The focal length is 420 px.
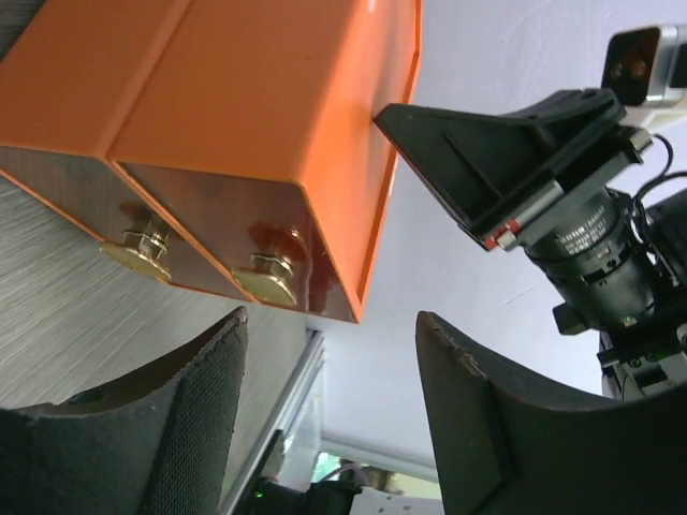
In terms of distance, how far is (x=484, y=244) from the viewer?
22.8cm

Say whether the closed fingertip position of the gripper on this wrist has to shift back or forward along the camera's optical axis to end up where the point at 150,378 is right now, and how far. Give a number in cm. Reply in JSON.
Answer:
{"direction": "back", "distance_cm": 6.5}

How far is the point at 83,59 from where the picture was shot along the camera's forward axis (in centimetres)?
16.1

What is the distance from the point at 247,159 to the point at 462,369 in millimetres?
90

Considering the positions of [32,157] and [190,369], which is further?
[32,157]

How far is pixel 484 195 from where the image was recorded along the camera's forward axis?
23.5cm

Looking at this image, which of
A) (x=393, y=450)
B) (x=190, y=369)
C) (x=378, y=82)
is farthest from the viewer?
(x=393, y=450)

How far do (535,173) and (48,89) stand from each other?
8.79 inches

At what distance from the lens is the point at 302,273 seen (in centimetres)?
20.4

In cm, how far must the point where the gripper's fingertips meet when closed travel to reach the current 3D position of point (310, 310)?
11.0

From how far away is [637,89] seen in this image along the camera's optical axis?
22.7 cm

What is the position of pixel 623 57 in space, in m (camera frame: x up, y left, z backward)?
(0.115, -0.157, -0.236)

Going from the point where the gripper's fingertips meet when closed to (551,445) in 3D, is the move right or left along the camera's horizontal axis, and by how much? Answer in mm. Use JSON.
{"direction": "right", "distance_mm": 32}

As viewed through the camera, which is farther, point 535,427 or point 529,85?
point 529,85

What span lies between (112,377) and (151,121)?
19.5 cm

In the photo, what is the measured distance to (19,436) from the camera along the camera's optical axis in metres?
0.044

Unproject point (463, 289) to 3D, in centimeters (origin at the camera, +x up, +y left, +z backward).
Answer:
(-4.6, -18.8, -66.8)

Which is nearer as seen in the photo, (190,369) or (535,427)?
(535,427)

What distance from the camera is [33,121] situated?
0.152 metres

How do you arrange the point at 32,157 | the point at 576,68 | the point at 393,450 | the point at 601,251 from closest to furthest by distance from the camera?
the point at 32,157, the point at 601,251, the point at 576,68, the point at 393,450

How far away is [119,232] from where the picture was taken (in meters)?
0.213

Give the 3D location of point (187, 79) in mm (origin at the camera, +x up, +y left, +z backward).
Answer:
(65, 57, -150)

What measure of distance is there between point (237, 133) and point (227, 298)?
0.952 feet

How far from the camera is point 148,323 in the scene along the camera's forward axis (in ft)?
0.979

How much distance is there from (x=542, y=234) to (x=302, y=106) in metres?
0.151

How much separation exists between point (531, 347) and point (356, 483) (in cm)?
35.3

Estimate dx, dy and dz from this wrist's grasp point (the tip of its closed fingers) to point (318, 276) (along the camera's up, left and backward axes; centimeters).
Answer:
(1.0, 0.9, -5.6)
